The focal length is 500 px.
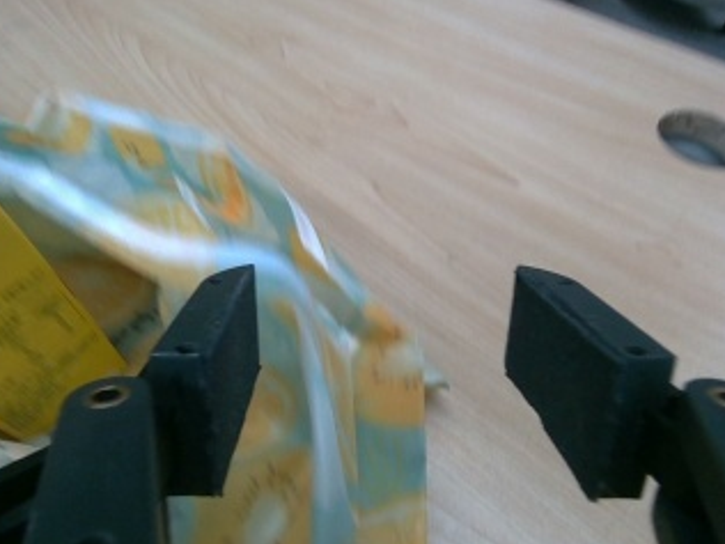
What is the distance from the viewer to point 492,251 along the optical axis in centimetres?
23.7

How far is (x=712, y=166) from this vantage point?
27.7cm

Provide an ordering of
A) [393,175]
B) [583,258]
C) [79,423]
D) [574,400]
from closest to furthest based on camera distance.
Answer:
[79,423] → [574,400] → [583,258] → [393,175]

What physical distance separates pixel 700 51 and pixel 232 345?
5.683 ft

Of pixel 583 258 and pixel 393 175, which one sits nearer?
pixel 583 258

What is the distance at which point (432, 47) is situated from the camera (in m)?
0.334

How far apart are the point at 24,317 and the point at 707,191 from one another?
1.015 feet

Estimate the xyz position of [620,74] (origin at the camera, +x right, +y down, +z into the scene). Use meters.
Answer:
(0.164, -0.126, 0.323)

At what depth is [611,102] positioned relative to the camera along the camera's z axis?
306 mm

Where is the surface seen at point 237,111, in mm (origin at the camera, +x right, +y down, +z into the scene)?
(-73, -94, 288)

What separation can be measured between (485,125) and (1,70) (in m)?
0.302

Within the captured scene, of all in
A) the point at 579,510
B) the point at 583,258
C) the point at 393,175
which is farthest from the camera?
the point at 393,175

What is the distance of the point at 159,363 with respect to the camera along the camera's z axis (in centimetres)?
6.9

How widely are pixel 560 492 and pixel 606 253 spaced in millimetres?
115

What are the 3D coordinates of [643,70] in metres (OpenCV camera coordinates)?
(0.181, -0.131, 0.327)

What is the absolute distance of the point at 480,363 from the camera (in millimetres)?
204

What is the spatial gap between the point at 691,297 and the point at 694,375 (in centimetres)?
4.0

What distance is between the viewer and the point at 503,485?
178mm

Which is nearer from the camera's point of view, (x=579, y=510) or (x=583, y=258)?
(x=579, y=510)

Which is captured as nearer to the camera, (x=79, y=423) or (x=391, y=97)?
(x=79, y=423)

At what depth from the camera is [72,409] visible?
62 mm

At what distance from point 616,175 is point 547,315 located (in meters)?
0.217

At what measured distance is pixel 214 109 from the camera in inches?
11.35
